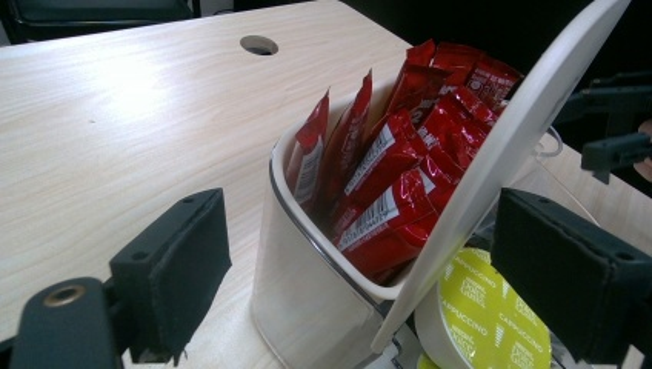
- depth to the spot at (271, 17): 492 millimeters.
- the spot at (225, 63) distance from lens: 387 millimeters.
- the spot at (65, 260) to the spot at (225, 63) straight line: 264 millimeters.
